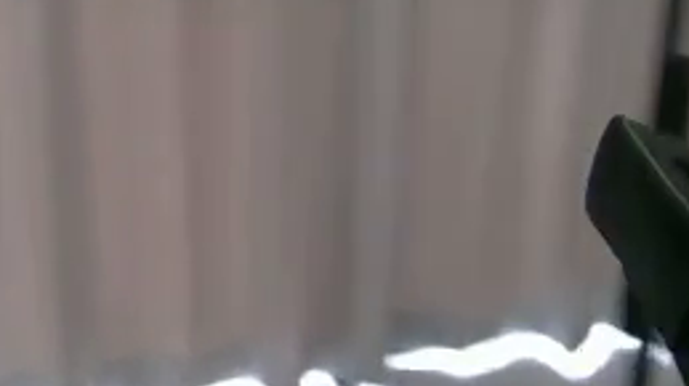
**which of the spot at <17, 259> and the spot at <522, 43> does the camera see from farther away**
The spot at <522, 43>

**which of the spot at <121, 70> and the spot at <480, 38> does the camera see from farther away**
The spot at <480, 38>

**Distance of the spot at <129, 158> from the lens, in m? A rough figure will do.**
1.4 metres

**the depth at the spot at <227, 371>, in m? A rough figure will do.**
1.6 metres

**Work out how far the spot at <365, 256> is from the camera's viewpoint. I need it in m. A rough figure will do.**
1.6 metres

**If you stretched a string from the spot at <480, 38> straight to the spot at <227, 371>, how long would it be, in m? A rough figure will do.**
0.7 metres

